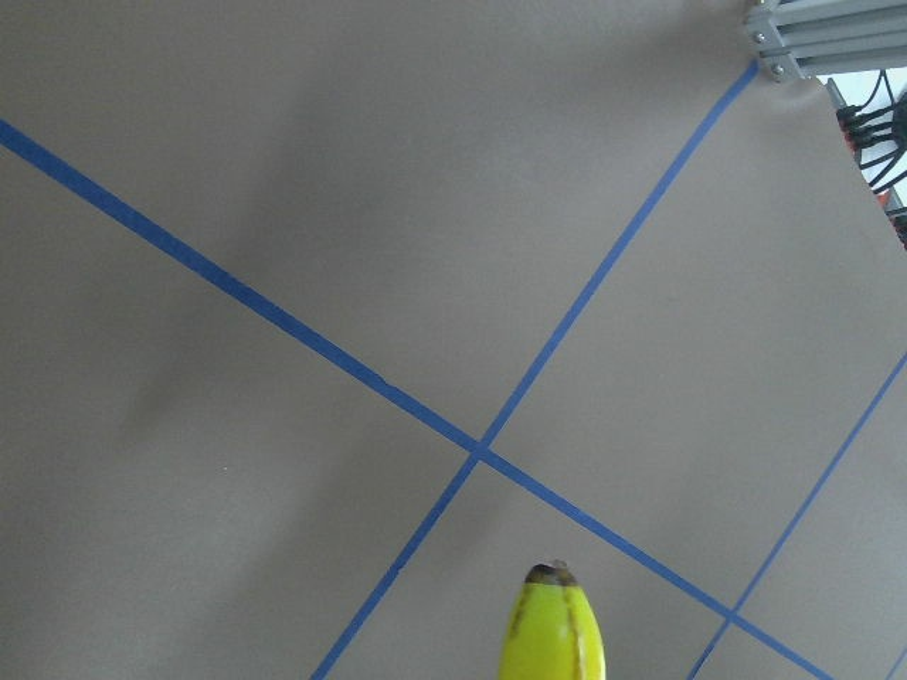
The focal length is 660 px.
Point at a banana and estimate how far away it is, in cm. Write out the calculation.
Location: (553, 641)
Endpoints: (510, 620), (595, 620)
Size in pixels = 595 − 510 = 85 px
Physical size ≈ 4.0 cm
Distance = focal length × physical size ÷ size in pixels = 660 × 4.0 ÷ 85 = 31.1 cm
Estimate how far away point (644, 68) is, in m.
0.466
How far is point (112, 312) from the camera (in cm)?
34.9
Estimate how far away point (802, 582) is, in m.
0.736
